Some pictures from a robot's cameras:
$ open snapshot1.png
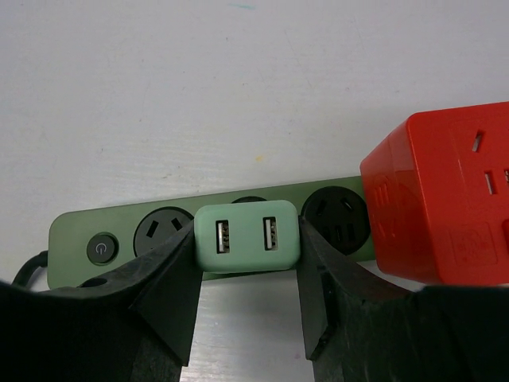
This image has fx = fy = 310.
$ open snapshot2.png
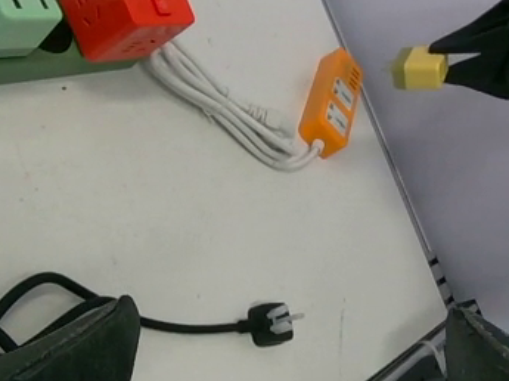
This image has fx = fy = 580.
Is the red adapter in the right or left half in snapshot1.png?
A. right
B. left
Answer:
A
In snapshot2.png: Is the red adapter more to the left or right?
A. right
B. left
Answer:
B
